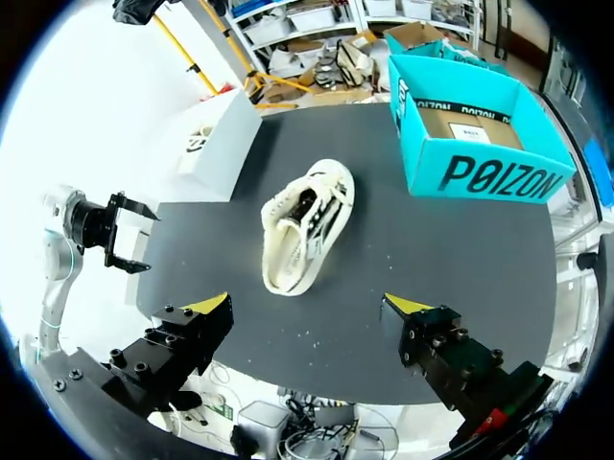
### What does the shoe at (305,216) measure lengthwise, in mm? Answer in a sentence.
My estimate is 248 millimeters.

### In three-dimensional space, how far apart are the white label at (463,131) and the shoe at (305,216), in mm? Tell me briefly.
approx 449 millimeters

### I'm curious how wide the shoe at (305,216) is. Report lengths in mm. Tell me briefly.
129 millimeters wide.

